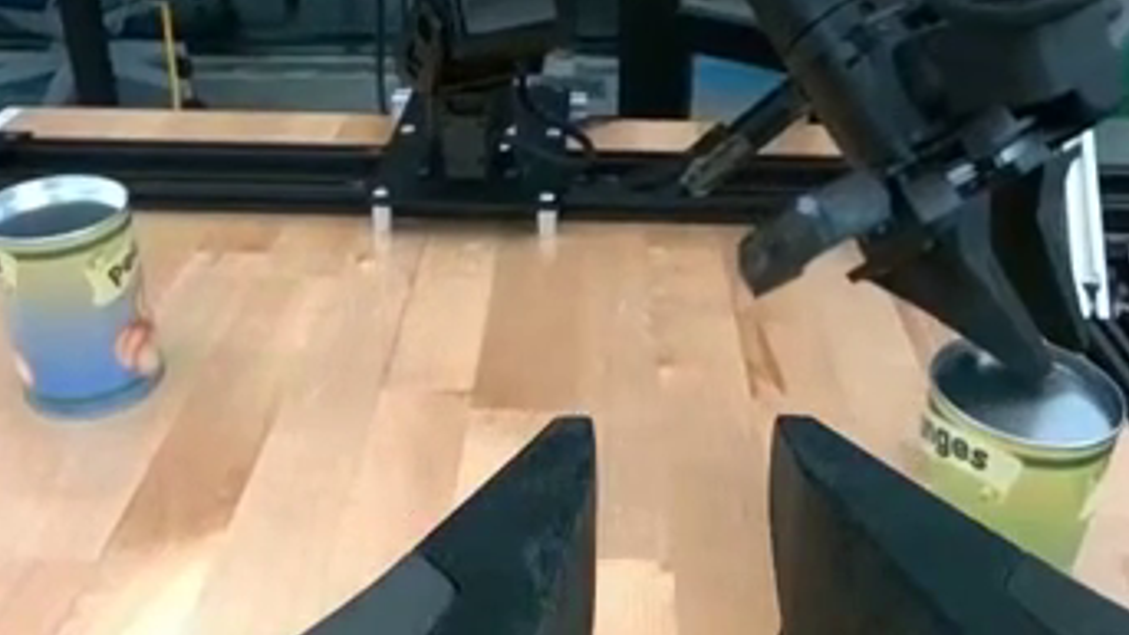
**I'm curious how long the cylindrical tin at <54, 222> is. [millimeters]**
Estimated 115mm.

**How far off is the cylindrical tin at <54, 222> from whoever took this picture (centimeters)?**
The camera is 49.1cm from the cylindrical tin at <54, 222>.

